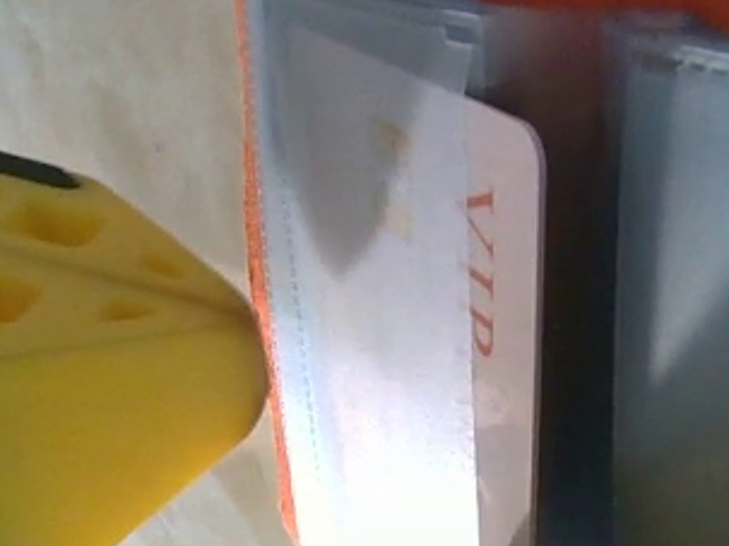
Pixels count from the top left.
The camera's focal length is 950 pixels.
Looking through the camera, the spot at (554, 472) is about 9.6 centimeters away.
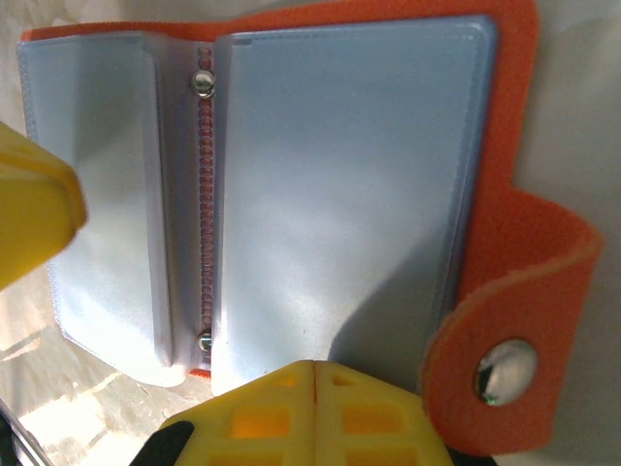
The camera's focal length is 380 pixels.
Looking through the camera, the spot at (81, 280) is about 11.9 centimeters away.
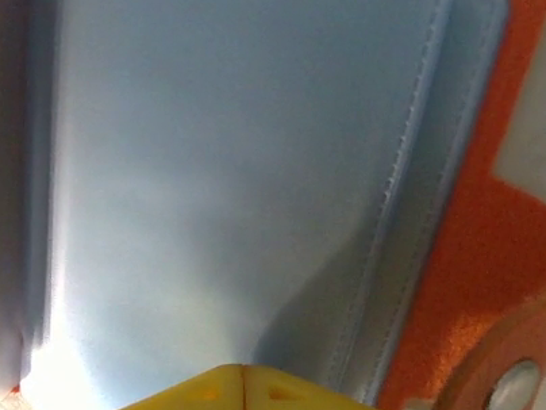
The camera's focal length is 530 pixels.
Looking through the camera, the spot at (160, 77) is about 7.7 centimeters away.
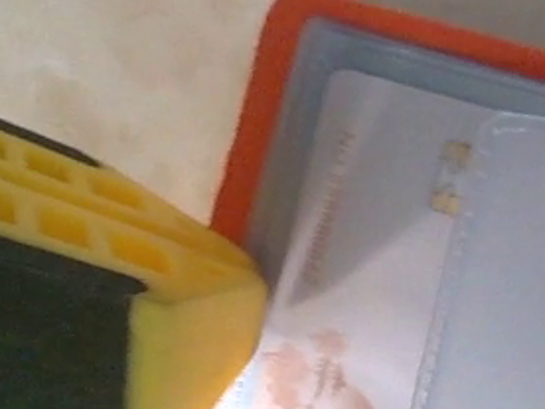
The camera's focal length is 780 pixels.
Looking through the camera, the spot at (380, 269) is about 12.8 centimeters away.
